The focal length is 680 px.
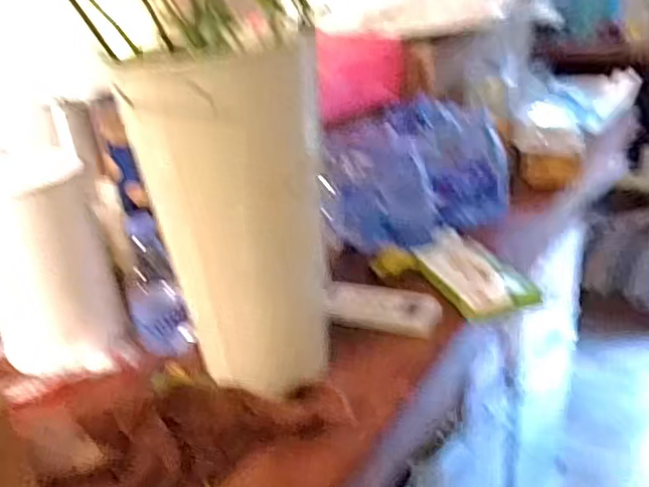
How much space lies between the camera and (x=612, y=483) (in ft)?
4.970

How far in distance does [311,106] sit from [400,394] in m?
0.299

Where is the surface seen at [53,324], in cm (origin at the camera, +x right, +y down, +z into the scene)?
(-29.8, 8.9, 72.6)

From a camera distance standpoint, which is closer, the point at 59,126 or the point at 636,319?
the point at 59,126

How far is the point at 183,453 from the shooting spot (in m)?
0.591

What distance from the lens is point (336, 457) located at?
0.598 metres

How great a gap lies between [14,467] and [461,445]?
744 mm

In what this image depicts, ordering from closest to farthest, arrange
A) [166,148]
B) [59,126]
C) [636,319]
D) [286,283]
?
[166,148]
[286,283]
[59,126]
[636,319]

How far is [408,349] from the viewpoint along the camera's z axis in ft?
2.463

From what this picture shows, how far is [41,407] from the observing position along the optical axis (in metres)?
0.688

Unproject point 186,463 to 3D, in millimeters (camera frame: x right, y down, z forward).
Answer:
(-120, 192, 582)

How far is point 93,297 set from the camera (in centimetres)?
76.6

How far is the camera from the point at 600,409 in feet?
5.972

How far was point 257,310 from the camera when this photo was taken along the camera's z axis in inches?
24.97

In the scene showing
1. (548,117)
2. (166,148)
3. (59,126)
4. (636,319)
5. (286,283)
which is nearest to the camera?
(166,148)

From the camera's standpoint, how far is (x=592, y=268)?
210.2cm

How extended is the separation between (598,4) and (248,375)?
166.1cm

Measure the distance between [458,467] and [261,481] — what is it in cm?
62.0

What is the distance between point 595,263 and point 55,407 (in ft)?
5.794

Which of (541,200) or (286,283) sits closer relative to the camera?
(286,283)

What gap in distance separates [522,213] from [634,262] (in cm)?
103.2

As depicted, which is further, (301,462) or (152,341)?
(152,341)

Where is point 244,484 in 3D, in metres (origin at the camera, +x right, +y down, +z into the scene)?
(-0.069, 0.206, 0.573)
